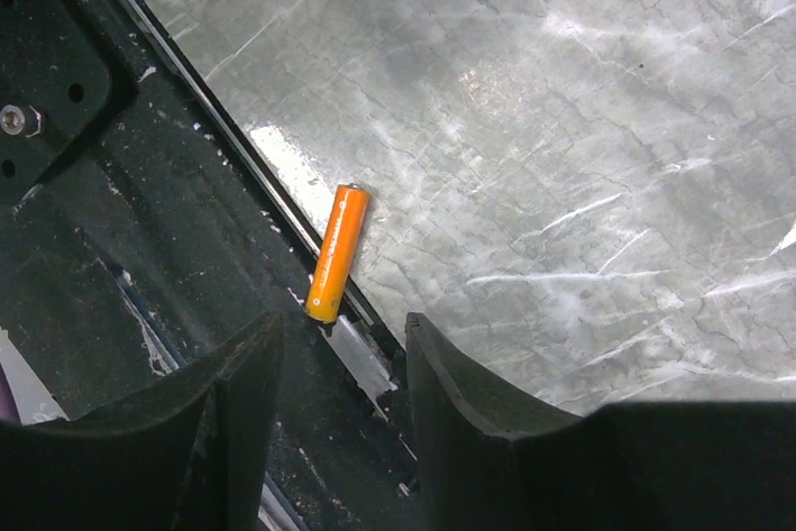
| TCP to the battery along tool axis | 0.7 in |
